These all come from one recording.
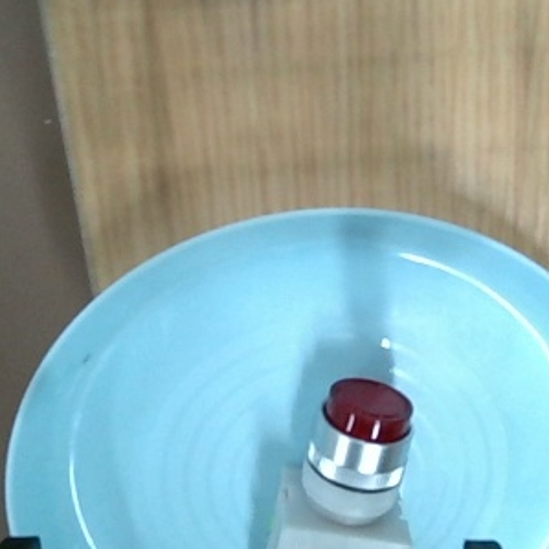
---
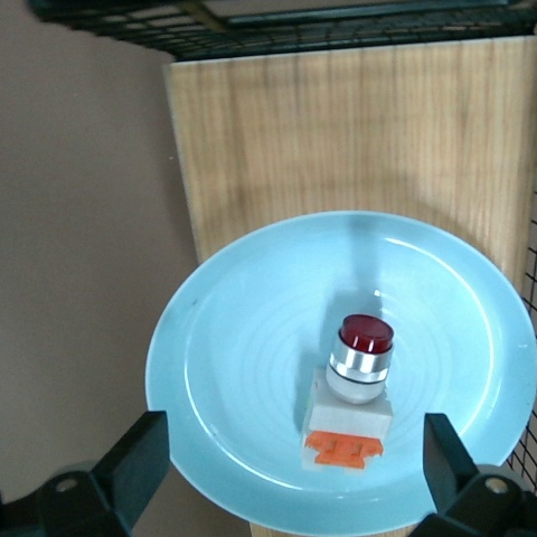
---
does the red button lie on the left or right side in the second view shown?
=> right
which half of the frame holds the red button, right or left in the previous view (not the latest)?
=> right
